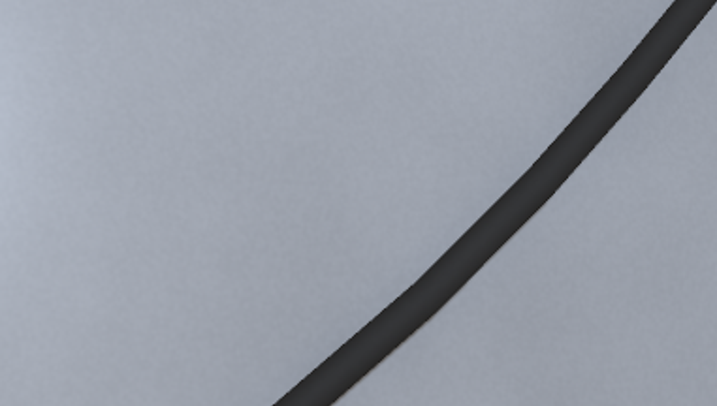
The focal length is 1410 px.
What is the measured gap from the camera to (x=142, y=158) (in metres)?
0.164

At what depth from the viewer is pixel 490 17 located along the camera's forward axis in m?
0.184

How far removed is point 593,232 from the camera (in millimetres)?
184

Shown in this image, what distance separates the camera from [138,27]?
0.545 feet

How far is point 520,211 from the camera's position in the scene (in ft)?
0.575
